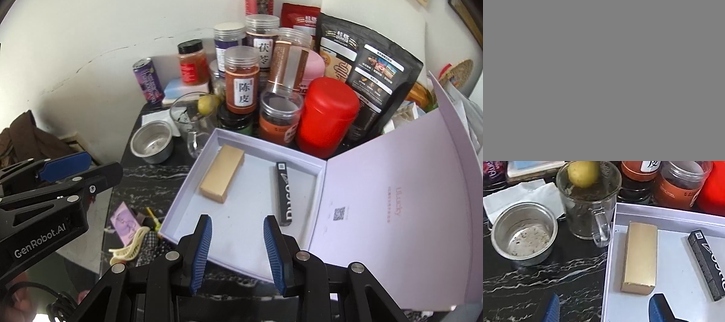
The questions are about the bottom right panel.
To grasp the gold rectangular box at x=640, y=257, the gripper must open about 1.8in.
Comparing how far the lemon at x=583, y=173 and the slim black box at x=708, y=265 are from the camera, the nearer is the slim black box.
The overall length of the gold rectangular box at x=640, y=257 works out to 4.2in.
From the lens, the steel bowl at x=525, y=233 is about 15.4in away.
